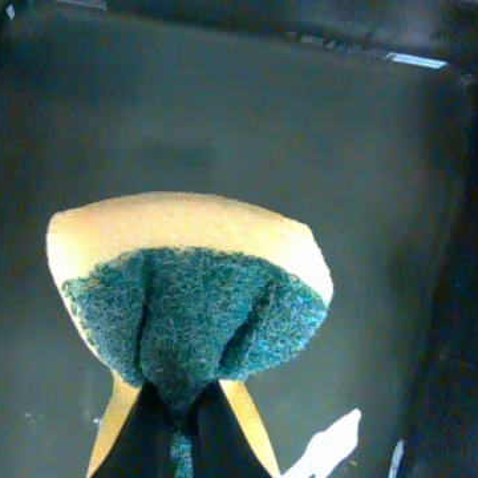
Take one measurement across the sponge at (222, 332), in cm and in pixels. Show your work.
Actual span ~ 4.6 cm
Opposite edges: (80, 332), (314, 333)
Span in the image = sqrt((314 - 80)**2 + (333 - 332)**2) = 234 px
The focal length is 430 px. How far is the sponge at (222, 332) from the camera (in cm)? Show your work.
Distance from the camera = focal length * actual span / span in the image = 430 * 4.6 / 234 = 8.5 cm
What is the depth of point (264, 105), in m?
0.158
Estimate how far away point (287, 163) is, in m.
0.161
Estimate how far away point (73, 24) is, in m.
0.151
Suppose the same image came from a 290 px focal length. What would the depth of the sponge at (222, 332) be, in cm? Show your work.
Distance from the camera = focal length * actual span / span in the image = 290 * 4.6 / 234 = 5.7 cm
